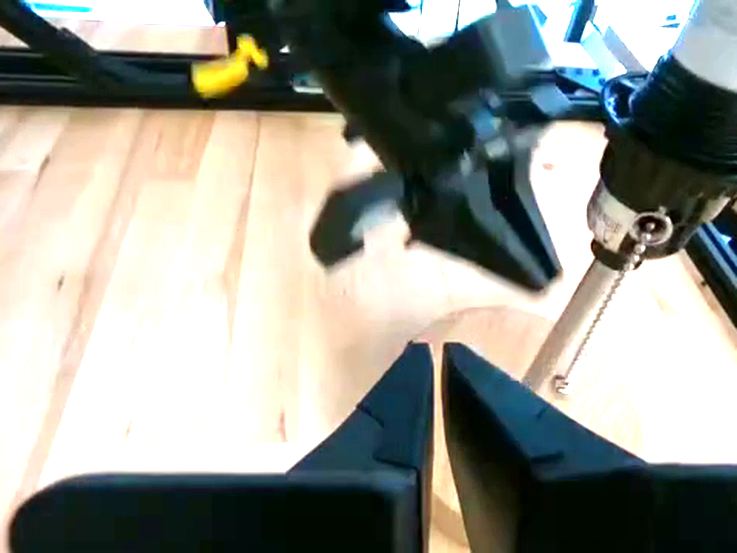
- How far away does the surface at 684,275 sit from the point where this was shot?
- 38.9 centimetres from the camera.
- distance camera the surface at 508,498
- Depth: 6.3 centimetres.
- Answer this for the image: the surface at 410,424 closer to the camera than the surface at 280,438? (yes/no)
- Yes.
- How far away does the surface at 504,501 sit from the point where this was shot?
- That's 6.6 centimetres.
